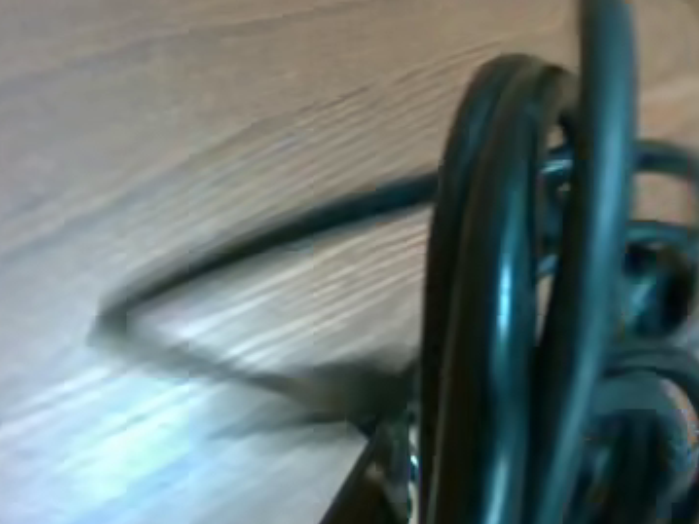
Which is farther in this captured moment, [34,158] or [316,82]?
[316,82]

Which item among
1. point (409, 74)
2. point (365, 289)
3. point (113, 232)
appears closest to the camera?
point (113, 232)

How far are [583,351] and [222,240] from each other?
410mm

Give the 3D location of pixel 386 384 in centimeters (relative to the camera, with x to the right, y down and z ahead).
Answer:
(2.7, 8.5, 44.5)

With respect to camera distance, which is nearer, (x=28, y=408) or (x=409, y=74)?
(x=28, y=408)

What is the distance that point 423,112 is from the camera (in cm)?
55.4

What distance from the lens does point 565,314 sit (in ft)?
0.213

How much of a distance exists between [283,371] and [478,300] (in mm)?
378

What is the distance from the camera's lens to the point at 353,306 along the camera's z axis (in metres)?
0.463

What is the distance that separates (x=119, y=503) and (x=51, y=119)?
25.8 centimetres

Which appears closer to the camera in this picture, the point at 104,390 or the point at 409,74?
the point at 104,390

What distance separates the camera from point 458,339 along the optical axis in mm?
65

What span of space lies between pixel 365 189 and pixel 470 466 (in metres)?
0.449

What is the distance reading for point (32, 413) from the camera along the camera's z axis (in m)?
0.389

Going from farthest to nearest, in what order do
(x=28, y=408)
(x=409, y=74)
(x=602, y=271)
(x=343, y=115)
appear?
(x=409, y=74) → (x=343, y=115) → (x=28, y=408) → (x=602, y=271)

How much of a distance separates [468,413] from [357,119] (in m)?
0.486

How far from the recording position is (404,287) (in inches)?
18.85

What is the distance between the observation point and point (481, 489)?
6.1 centimetres

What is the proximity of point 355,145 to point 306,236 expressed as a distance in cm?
9.5

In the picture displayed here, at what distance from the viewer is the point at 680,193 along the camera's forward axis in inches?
23.63

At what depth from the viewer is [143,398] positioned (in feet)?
1.331

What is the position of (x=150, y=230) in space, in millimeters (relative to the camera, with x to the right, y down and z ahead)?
(-131, -22, 448)

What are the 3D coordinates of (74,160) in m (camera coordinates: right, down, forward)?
(-0.184, -0.069, 0.455)
